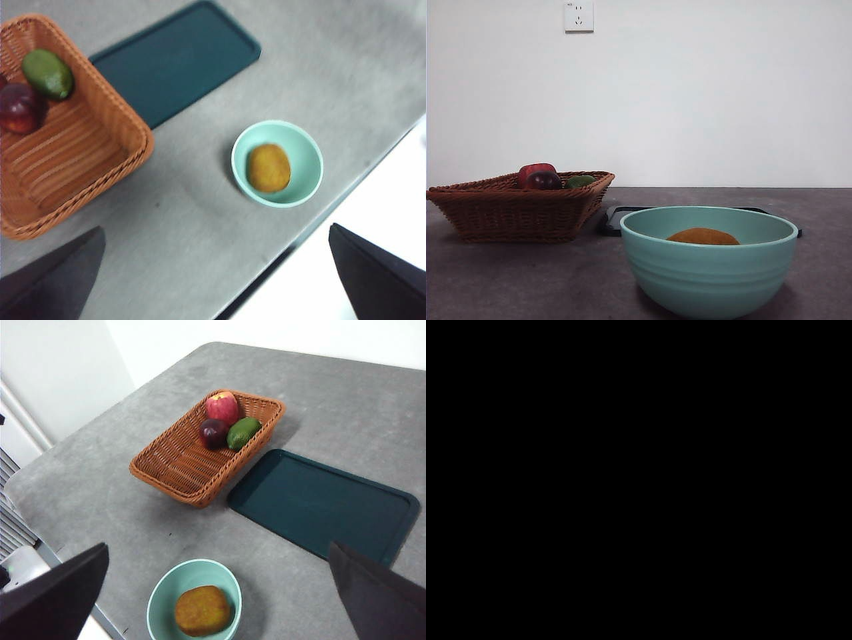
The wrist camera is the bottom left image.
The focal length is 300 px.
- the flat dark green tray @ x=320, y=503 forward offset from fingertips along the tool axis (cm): 33.4
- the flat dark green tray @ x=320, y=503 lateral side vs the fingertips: right
